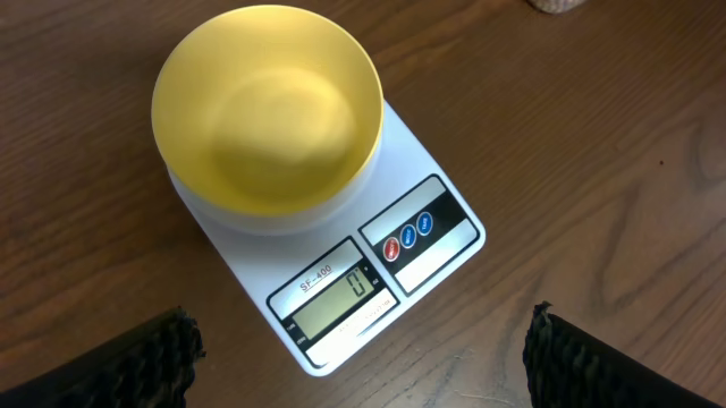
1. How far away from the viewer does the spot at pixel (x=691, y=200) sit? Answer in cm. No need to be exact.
From where the picture was taken, the spot at pixel (x=691, y=200) is about 29 cm away.
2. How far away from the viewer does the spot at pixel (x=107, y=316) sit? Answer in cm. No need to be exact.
From where the picture was taken, the spot at pixel (x=107, y=316) is about 24 cm away.
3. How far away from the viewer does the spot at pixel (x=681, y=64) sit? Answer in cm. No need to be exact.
From where the picture was taken, the spot at pixel (x=681, y=64) is about 32 cm away.
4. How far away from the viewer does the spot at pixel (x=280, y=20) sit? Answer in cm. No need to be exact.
From where the picture was taken, the spot at pixel (x=280, y=20) is about 21 cm away.
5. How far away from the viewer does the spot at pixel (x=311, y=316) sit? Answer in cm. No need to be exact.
From where the picture was taken, the spot at pixel (x=311, y=316) is about 23 cm away.
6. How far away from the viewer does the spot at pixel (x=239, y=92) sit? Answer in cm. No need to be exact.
From where the picture was taken, the spot at pixel (x=239, y=92) is about 23 cm away.
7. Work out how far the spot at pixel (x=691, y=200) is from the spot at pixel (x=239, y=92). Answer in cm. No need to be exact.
The Euclidean distance from the spot at pixel (x=691, y=200) to the spot at pixel (x=239, y=92) measures 35 cm.
